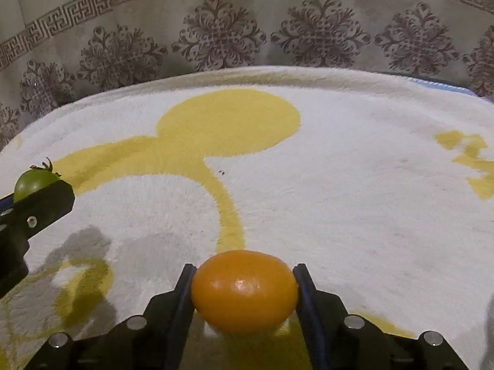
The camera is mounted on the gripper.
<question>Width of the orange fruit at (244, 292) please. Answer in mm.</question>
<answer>41 millimeters.</answer>
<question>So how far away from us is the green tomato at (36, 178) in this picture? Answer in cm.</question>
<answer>11.9 centimeters.</answer>
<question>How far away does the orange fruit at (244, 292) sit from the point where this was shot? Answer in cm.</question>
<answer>9.4 centimeters.</answer>
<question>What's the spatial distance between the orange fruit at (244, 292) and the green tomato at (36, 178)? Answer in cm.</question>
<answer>12.7 centimeters.</answer>
